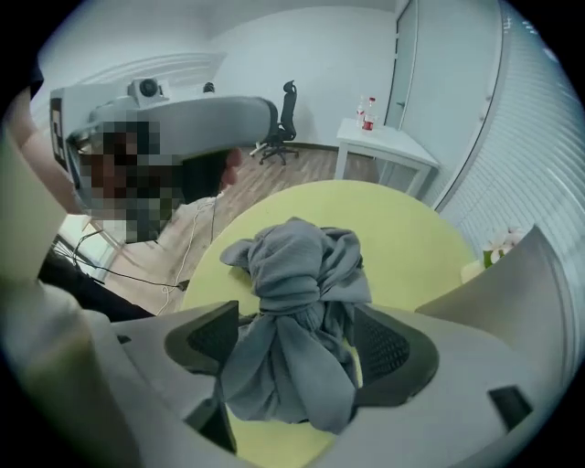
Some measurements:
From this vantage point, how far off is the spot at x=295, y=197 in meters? 0.41
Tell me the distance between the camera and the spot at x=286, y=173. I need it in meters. 1.92
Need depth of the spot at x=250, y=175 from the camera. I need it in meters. 1.96
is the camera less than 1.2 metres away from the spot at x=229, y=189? No
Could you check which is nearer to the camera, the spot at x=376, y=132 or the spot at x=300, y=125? spot at x=376, y=132
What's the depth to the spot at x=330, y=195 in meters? 0.41
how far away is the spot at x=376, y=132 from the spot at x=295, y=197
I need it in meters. 0.91
